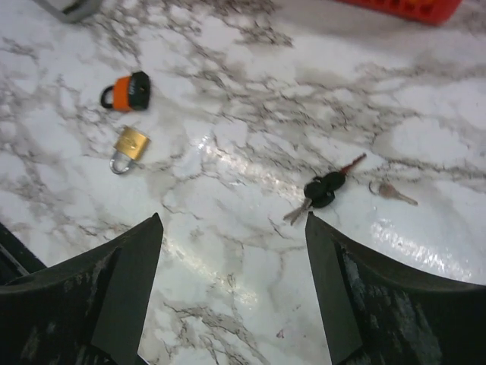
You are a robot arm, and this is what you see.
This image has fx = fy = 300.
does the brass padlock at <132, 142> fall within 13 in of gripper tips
yep
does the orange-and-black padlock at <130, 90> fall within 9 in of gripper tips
nope
